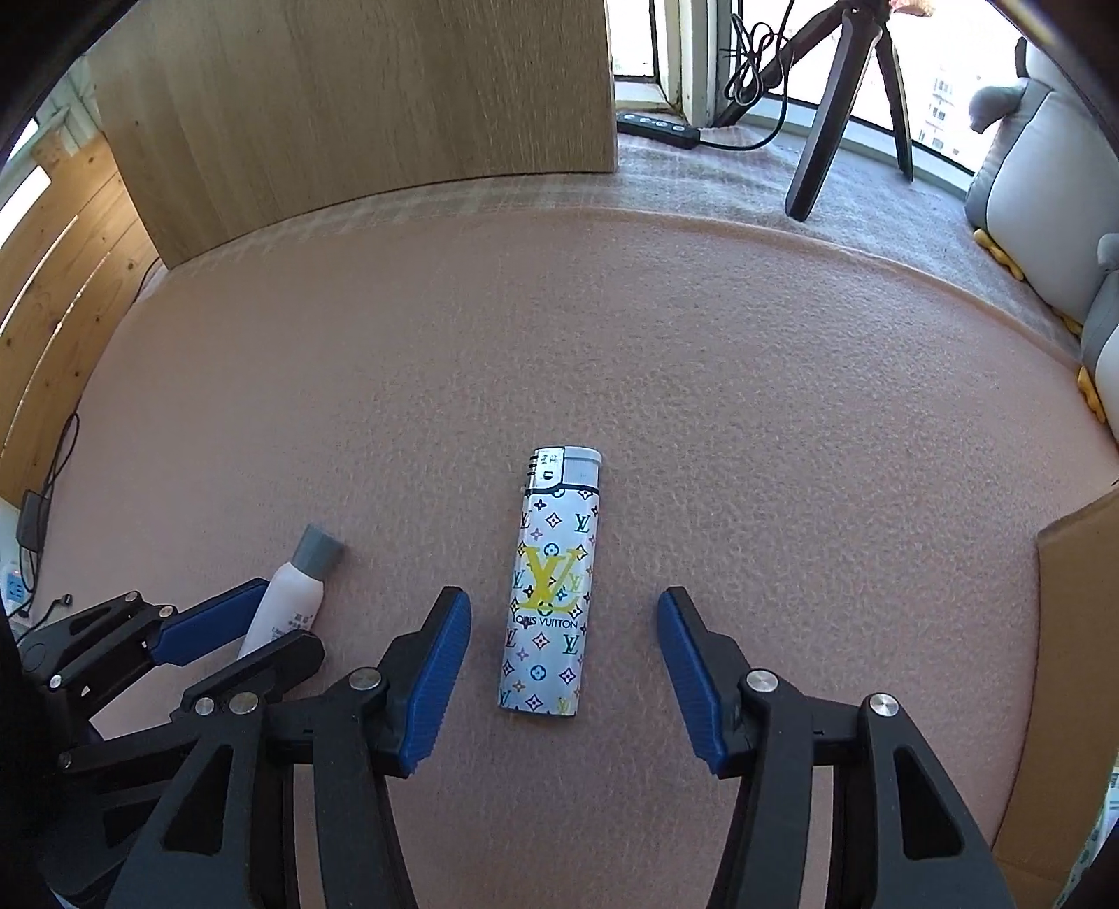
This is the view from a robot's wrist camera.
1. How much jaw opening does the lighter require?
2.3cm
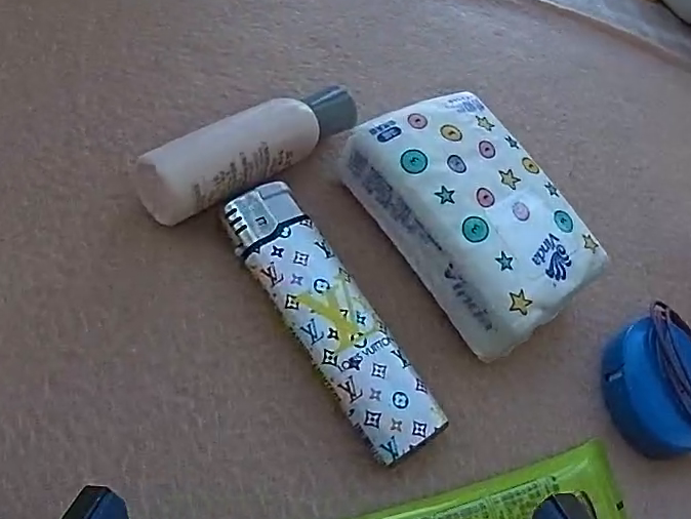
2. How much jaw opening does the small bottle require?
2.1cm
